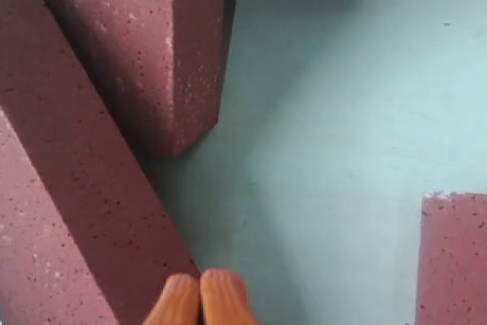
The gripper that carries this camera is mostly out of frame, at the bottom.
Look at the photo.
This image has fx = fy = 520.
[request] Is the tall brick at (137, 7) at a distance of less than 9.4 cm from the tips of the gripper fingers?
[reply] No.
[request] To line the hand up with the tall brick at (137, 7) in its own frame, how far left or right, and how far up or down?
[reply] 2.9 cm left, 5.9 cm up.
